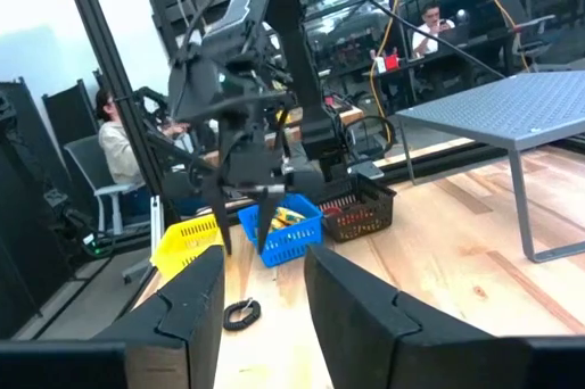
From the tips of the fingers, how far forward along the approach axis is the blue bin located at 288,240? About 39.2 centimetres along the axis.
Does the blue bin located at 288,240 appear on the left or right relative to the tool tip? I'm going with right.
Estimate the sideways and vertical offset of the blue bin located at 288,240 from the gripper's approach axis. Move 6.2 centimetres to the right and 18.7 centimetres down.
